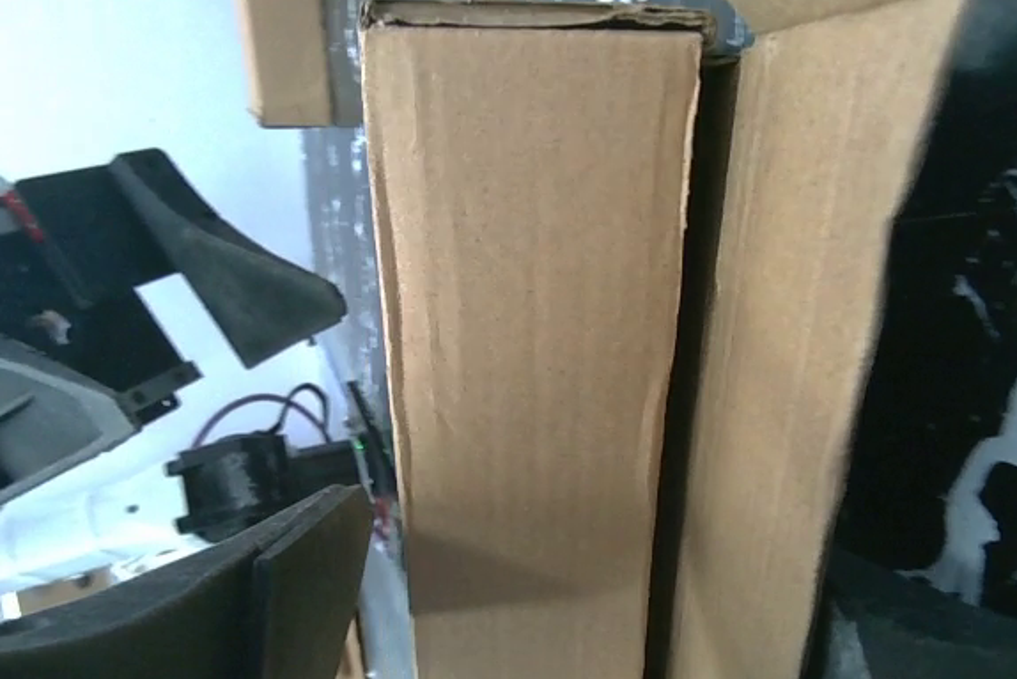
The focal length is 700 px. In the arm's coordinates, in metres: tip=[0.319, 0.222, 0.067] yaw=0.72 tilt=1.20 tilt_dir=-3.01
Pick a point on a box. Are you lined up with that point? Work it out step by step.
Box: at (528, 128)
Where the gripper would land if it went straight down: (725, 458)
Offset right in the image ≈ 0.039 m (as if seen from straight overhead; perspective puts the point's pixel left of the landing spot)
Offset up in the image ≈ 0.071 m
Image right, in the arm's axes = (cos(yaw), sin(yaw)) = (cos(0.72), sin(0.72)) = (0.752, 0.659)
Image up, in the arm's axes = (-sin(yaw), cos(yaw)) = (-0.659, 0.752)
Move = offset right × image right + offset up × image up = 0.039 × (0.752, 0.659) + 0.071 × (-0.659, 0.752) = (-0.017, 0.079) m
New position = tip + move = (0.319, 0.222) + (-0.017, 0.079) = (0.302, 0.301) m
Distance to move = √((-0.017)² + 0.079²) = 0.081 m
Lined up (within 0.02 m)? 0.081 ≥ 0.02, so no
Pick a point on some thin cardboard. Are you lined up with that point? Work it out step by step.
Thin cardboard: at (528, 213)
Where the gripper would land if it went straight down: (725, 458)
Offset right in the image ≈ 0.037 m (as if seen from straight overhead; perspective puts the point's pixel left of the landing spot)
Offset up in the image ≈ 0.061 m
Image right, in the arm's axes = (cos(yaw), sin(yaw)) = (cos(0.72), sin(0.72)) = (0.752, 0.659)
Image up, in the arm's axes = (-sin(yaw), cos(yaw)) = (-0.659, 0.752)
Move = offset right × image right + offset up × image up = 0.037 × (0.752, 0.659) + 0.061 × (-0.659, 0.752) = (-0.012, 0.070) m
New position = tip + move = (0.319, 0.222) + (-0.012, 0.070) = (0.307, 0.292) m
Distance to move = √((-0.012)² + 0.070²) = 0.071 m
Lined up (within 0.02 m)? 0.071 ≥ 0.02, so no
